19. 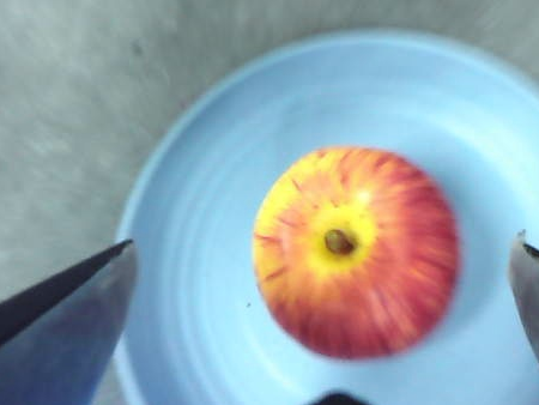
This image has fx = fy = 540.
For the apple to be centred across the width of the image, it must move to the left.
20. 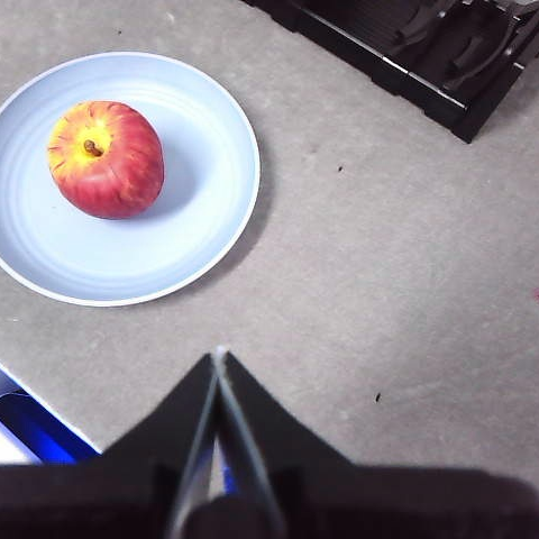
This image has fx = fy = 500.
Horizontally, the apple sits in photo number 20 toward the left.
